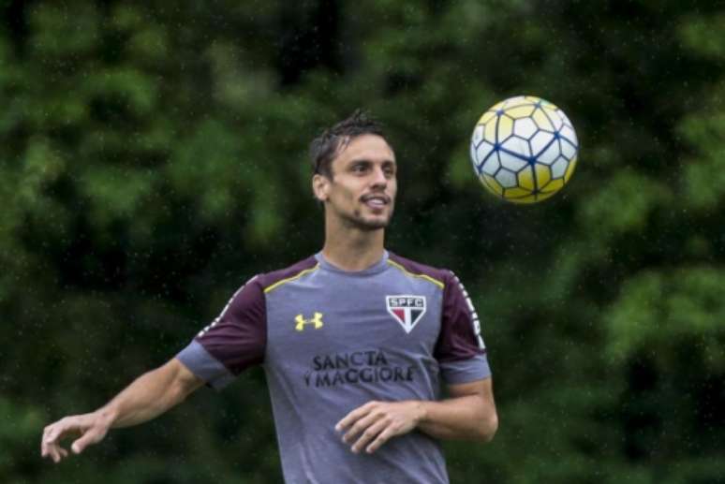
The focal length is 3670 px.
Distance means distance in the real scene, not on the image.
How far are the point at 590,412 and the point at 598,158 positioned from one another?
1662 millimetres

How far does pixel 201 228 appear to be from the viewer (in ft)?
73.1

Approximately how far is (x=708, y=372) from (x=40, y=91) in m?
4.20

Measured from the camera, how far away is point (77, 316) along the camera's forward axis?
2250 centimetres

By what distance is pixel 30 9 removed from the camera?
2145 cm

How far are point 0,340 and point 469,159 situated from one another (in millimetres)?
3282

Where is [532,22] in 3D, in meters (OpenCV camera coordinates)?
(1.01, -1.30, 21.75)

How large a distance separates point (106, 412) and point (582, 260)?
10.8 m

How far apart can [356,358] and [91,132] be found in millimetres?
10449

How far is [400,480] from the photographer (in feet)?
35.3

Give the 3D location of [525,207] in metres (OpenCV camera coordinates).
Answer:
(1.00, -0.21, 22.50)

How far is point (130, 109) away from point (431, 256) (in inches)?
98.2

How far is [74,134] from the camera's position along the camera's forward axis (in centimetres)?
2114

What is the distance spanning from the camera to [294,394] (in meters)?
11.0

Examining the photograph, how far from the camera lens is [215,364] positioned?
11141 millimetres

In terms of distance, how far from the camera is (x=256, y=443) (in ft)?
75.0

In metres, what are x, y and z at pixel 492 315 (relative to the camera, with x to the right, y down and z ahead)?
(0.78, 0.44, 22.08)

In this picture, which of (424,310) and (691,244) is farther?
(691,244)

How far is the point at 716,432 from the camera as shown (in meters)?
22.4

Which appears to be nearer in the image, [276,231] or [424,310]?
[424,310]
